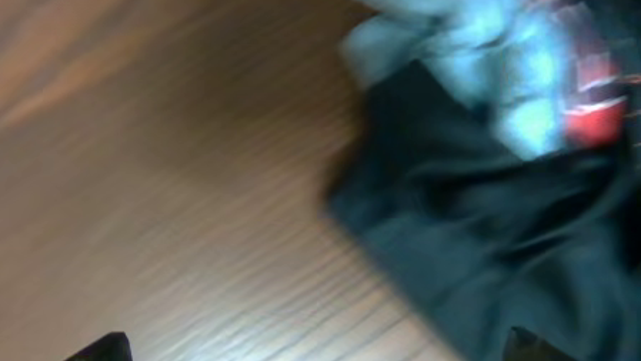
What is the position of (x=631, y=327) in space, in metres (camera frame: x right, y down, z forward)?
(0.121, 0.057, 0.178)

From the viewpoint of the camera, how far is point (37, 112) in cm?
18.2

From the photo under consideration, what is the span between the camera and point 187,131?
186 millimetres

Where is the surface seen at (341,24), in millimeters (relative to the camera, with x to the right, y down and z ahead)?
(9, -63, 191)

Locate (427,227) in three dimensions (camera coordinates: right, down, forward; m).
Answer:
(0.040, 0.018, 0.175)

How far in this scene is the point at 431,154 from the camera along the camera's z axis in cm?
16.9

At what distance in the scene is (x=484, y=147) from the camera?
167 millimetres

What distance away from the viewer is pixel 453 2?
169 mm

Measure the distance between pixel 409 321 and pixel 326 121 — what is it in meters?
0.090

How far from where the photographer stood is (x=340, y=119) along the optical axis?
191mm

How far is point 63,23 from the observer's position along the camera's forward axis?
0.600ft

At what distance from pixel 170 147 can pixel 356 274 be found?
0.091 m

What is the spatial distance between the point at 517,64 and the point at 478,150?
3.2 cm

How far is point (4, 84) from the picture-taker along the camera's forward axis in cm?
18.1

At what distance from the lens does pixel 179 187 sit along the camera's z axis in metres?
0.186

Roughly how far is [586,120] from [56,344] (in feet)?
0.733

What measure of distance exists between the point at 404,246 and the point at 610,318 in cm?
8.5

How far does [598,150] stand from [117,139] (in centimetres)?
18.3
